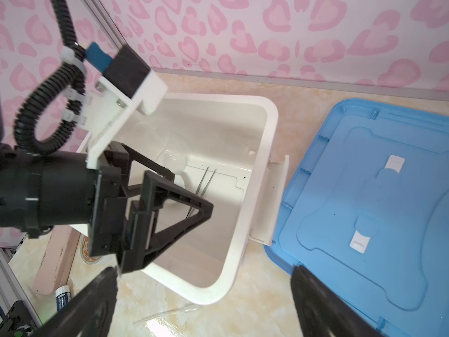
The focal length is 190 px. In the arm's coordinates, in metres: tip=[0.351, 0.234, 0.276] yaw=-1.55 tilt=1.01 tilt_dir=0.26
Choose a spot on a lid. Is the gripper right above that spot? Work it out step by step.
Lid: pixel (376, 223)
Going straight down, the gripper lands at: (237, 277)
Gap right in the image ≈ 0.186 m
Gap up in the image ≈ 0.065 m
Image right, in the arm's axes = (cos(yaw), sin(yaw)) = (cos(-1.55), sin(-1.55)) = (0.021, -1.000)
Image up, in the arm's axes = (-sin(yaw), cos(yaw)) = (1.000, 0.021)
Move = gap right × image right + gap up × image up = 0.186 × (0.021, -1.000) + 0.065 × (1.000, 0.021) = (0.069, -0.185) m
New position = tip + move = (0.351, 0.234) + (0.069, -0.185) = (0.420, 0.049) m
Length of the move = √(0.069² + (-0.185)²) = 0.197 m
Lined up (within 0.02 m)? 0.197 ≥ 0.02, so no
